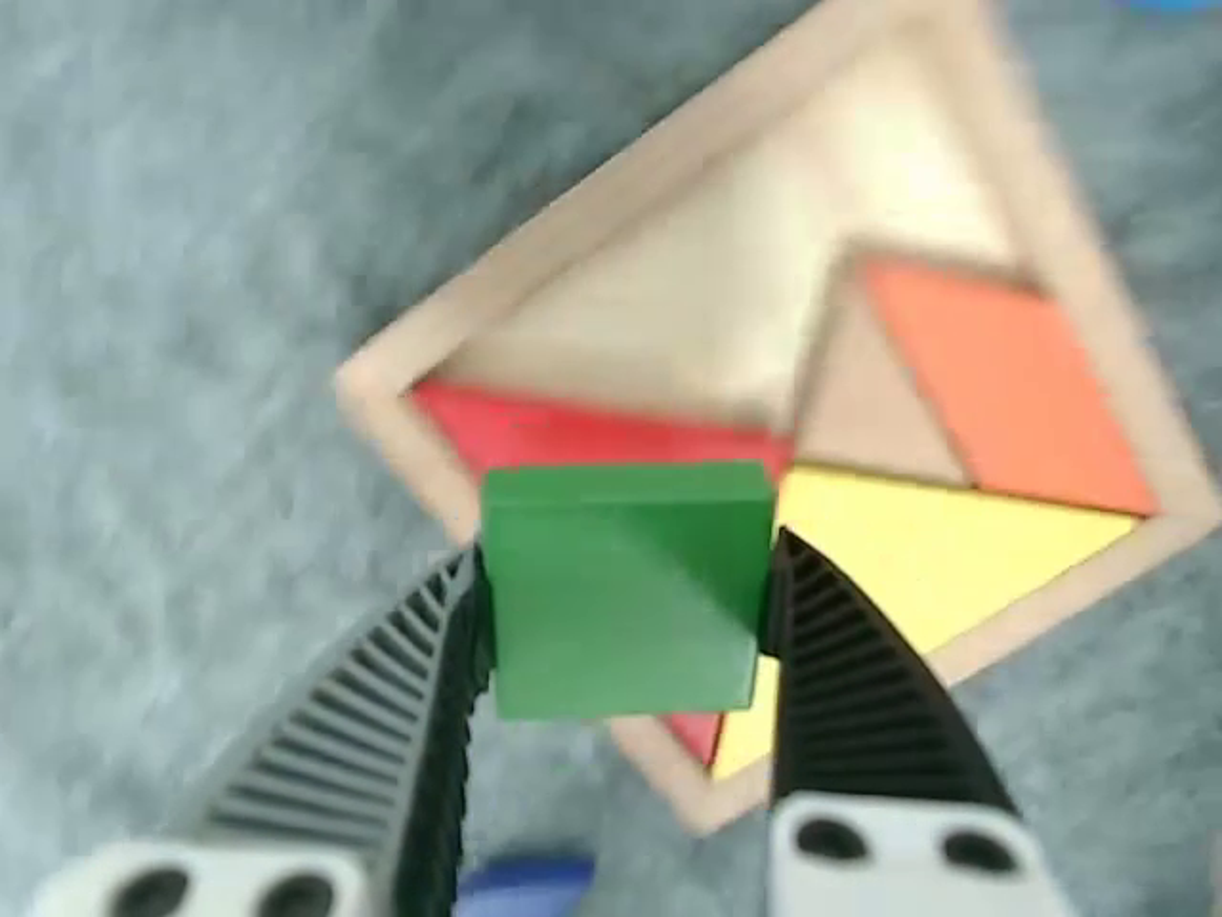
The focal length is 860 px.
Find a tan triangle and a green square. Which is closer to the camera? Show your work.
Tan triangle: at (867, 419), depth: about 15.7 cm
Green square: at (625, 568), depth: about 11.9 cm
Compare the depths: 11.9 < 15.7
Answer: green square
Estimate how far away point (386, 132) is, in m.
0.149
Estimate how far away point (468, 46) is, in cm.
14.5
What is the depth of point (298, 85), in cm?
14.7
